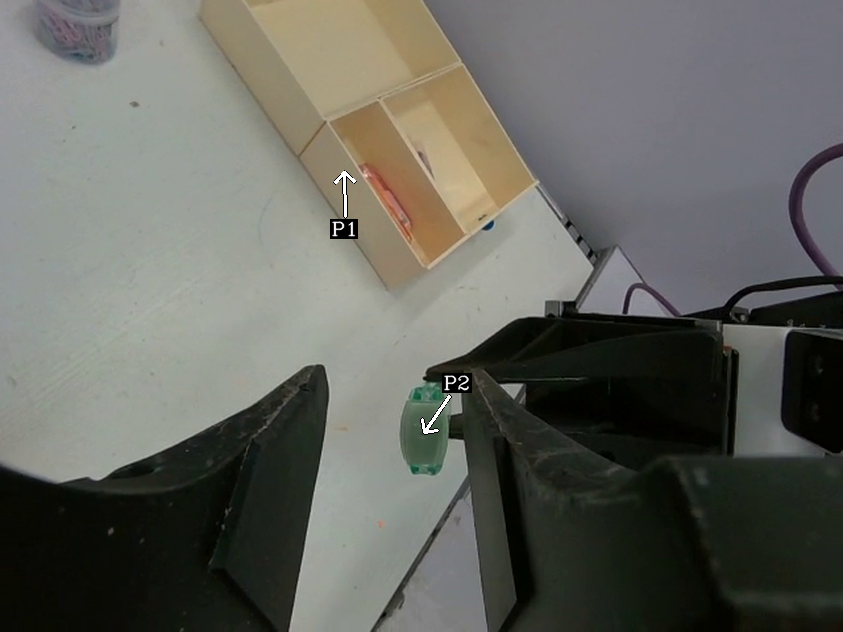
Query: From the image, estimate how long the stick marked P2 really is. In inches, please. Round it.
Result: 1 in
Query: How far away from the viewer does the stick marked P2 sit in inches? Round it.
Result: 6 in
